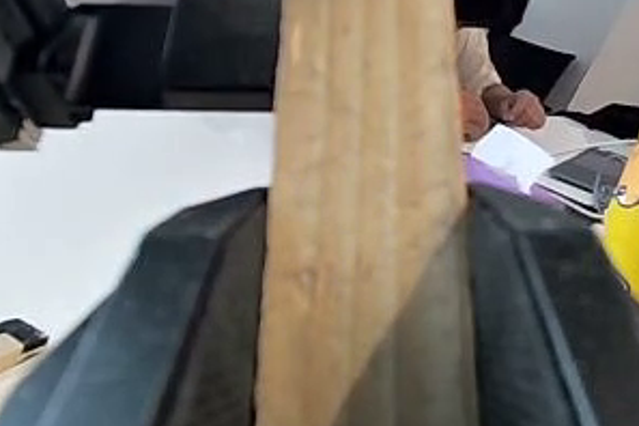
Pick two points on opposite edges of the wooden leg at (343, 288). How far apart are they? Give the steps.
Real size ~ 2.7 cm
Endpoints: (265, 288), (465, 288)
Size in the image = 465 - 265 = 200 px
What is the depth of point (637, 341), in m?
0.063
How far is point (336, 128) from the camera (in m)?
0.099
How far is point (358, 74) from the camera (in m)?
0.103
